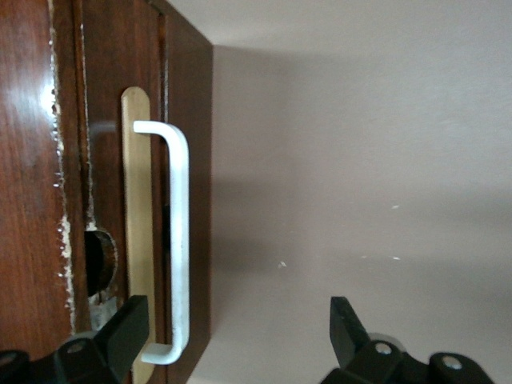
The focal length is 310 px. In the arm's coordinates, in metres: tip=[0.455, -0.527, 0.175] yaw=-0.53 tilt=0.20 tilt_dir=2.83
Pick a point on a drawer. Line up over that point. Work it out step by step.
Drawer: at (47, 201)
Going straight down, the gripper lands at: (282, 229)
Gap right in the picture ≈ -0.085 m
Gap up in the picture ≈ 0.064 m
Picture right, in the arm's axes = (cos(yaw), sin(yaw)) = (cos(-0.53), sin(-0.53)) = (0.863, -0.506)
Picture up, in the arm's axes = (-sin(yaw), cos(yaw)) = (0.506, 0.863)
Move = gap right * picture right + gap up * picture up = -0.085 * (0.863, -0.506) + 0.064 * (0.506, 0.863) = (-0.041, 0.098) m
Target = tip + move = (0.455, -0.527) + (-0.041, 0.098) = (0.414, -0.429) m
Length of the move = sqrt((-0.041)^2 + 0.098^2) = 0.106 m
Lined up to begin with (within 0.02 m)? 0.106 >= 0.02, so no
